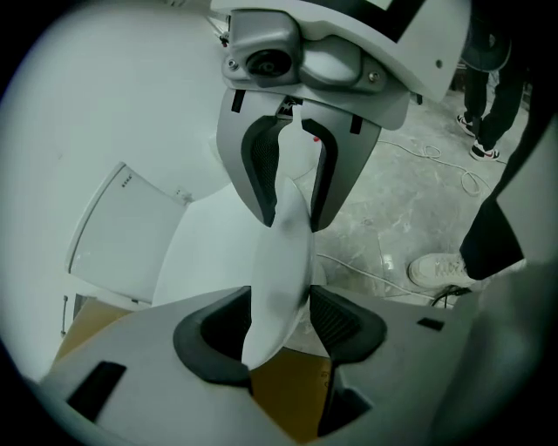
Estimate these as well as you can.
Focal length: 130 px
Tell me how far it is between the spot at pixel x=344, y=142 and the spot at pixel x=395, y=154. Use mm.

525

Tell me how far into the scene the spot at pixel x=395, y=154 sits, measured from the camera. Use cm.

37

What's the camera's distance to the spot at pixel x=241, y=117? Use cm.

8

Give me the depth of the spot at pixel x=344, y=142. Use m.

0.08

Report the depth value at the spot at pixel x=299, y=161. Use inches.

28

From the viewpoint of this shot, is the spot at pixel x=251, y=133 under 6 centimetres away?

no

